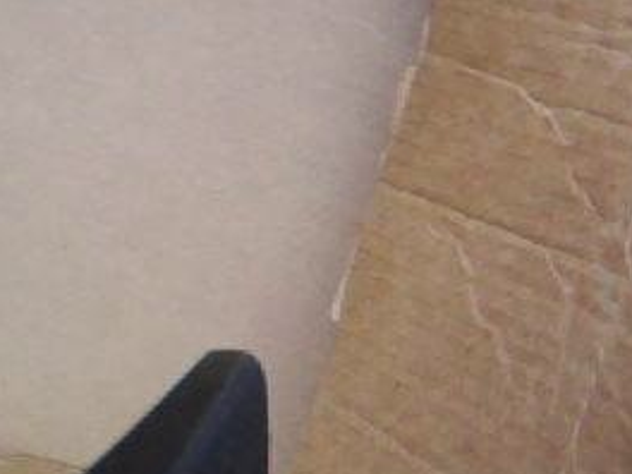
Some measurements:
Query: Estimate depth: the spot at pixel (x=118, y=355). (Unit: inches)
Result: about 11.9 inches
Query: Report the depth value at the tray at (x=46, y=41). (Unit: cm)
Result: about 29.7 centimeters
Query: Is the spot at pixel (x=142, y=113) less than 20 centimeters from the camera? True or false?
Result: false
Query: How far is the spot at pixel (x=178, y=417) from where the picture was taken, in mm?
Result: about 105 millimeters
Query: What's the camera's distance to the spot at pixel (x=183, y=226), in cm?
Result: about 29.8 centimeters
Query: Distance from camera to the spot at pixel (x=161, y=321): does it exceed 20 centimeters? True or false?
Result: true
